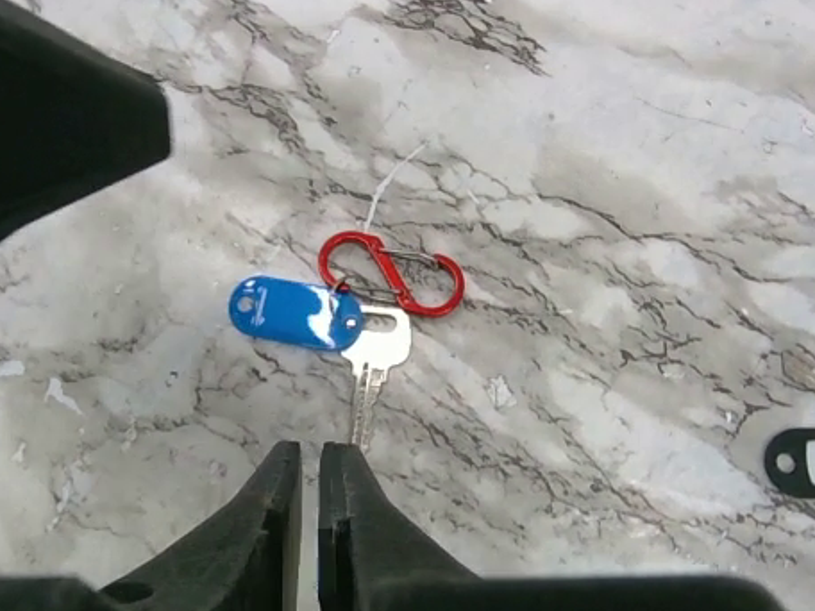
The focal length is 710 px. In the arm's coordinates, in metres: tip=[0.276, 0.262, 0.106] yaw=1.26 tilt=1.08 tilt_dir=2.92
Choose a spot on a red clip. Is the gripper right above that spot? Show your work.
Red clip: pixel (351, 238)
Where the gripper would land: (362, 472)
Offset right in the image ≈ -0.001 m
Offset up in the image ≈ 0.079 m
Image right, in the arm's axes = (cos(yaw), sin(yaw)) = (cos(1.26), sin(1.26)) = (0.306, 0.952)
Image up, in the arm's axes = (-sin(yaw), cos(yaw)) = (-0.952, 0.306)
Move = offset right * image right + offset up * image up = -0.001 * (0.306, 0.952) + 0.079 * (-0.952, 0.306) = (-0.076, 0.023) m
New position = tip + move = (0.276, 0.262) + (-0.076, 0.023) = (0.200, 0.285) m
Distance to move = sqrt((-0.076)^2 + 0.023^2) = 0.079 m
Lined up (within 0.02 m)? 0.079 >= 0.02, so no
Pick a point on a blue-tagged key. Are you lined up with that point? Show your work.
Blue-tagged key: pixel (272, 309)
Where the gripper would land: (362, 472)
Offset right in the image ≈ -0.030 m
Offset up in the image ≈ 0.057 m
Image right, in the arm's axes = (cos(yaw), sin(yaw)) = (cos(1.26), sin(1.26)) = (0.306, 0.952)
Image up, in the arm's axes = (-sin(yaw), cos(yaw)) = (-0.952, 0.306)
Move = offset right * image right + offset up * image up = -0.030 * (0.306, 0.952) + 0.057 * (-0.952, 0.306) = (-0.063, -0.011) m
New position = tip + move = (0.276, 0.262) + (-0.063, -0.011) = (0.213, 0.251) m
Distance to move = sqrt((-0.063)^2 + (-0.011)^2) = 0.064 m
Lined up (within 0.02 m)? 0.064 >= 0.02, so no
